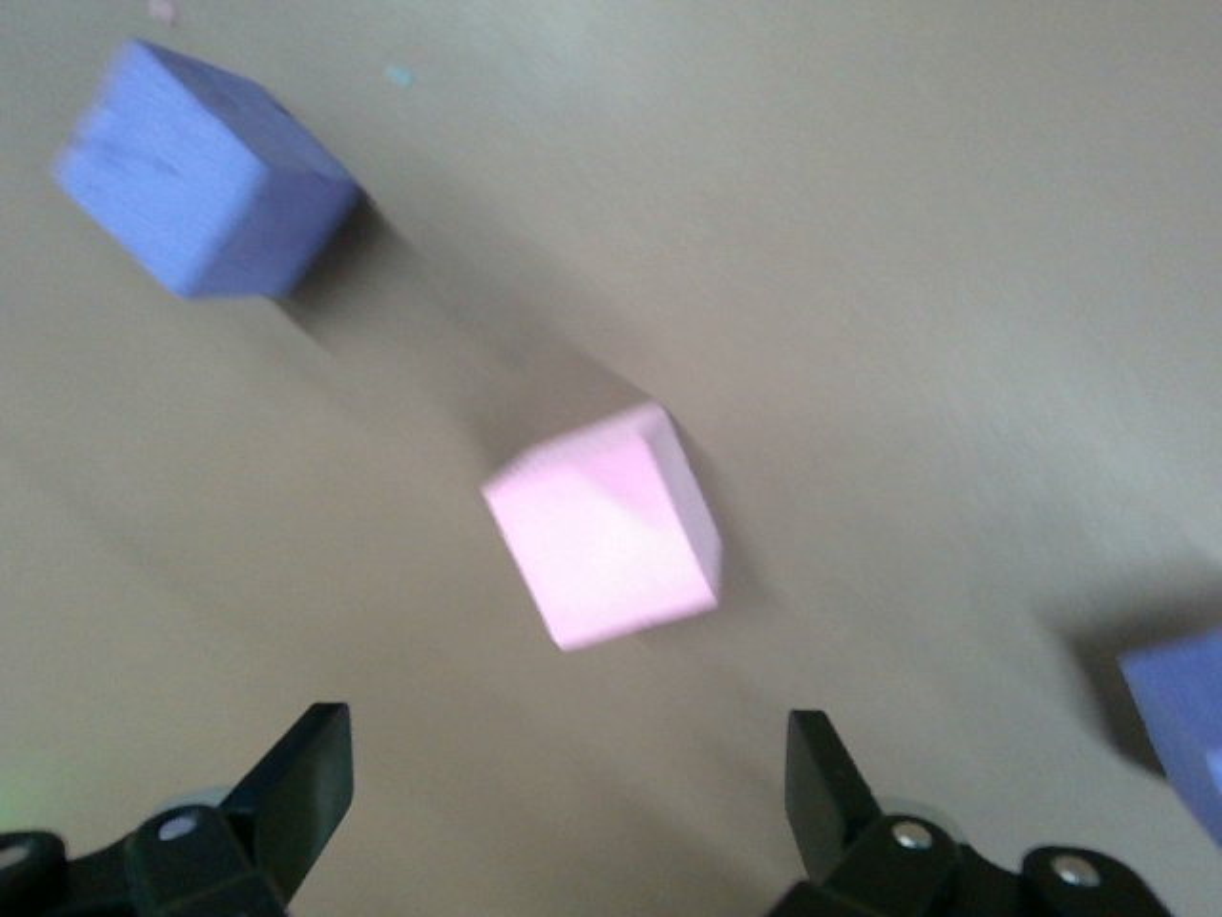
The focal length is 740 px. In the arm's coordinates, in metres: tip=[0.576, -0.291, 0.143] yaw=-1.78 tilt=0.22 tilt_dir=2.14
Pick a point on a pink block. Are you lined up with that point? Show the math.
Pink block: at (600, 511)
Spot straight below the gripper: (625, 594)
Gap right in the picture ≈ -0.008 m
Gap up in the picture ≈ 0.028 m
Picture right, in the arm's axes = (cos(yaw), sin(yaw)) = (cos(-1.78), sin(-1.78)) = (-0.208, -0.978)
Picture up, in the arm's axes = (-sin(yaw), cos(yaw)) = (0.978, -0.208)
Move = gap right × picture right + gap up × picture up = -0.008 × (-0.208, -0.978) + 0.028 × (0.978, -0.208) = (0.029, 0.002) m
New position = tip + move = (0.576, -0.291) + (0.029, 0.002) = (0.605, -0.289) m
Length of the move = √(0.029² + 0.002²) = 0.029 m
Lined up (within 0.02 m)? 0.029 ≥ 0.02, so no
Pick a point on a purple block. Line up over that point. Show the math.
Purple block: at (188, 163)
Spot straight below the gripper: (625, 594)
Gap right in the picture ≈ -0.135 m
Gap up in the picture ≈ 0.140 m
Picture right, in the arm's axes = (cos(yaw), sin(yaw)) = (cos(-1.78), sin(-1.78)) = (-0.208, -0.978)
Picture up, in the arm's axes = (-sin(yaw), cos(yaw)) = (0.978, -0.208)
Move = gap right × picture right + gap up × picture up = -0.135 × (-0.208, -0.978) + 0.140 × (0.978, -0.208) = (0.165, 0.103) m
New position = tip + move = (0.576, -0.291) + (0.165, 0.103) = (0.741, -0.188) m
Length of the move = √(0.165² + 0.103²) = 0.195 m
Lined up to begin with (within 0.02 m)? 0.195 ≥ 0.02, so no
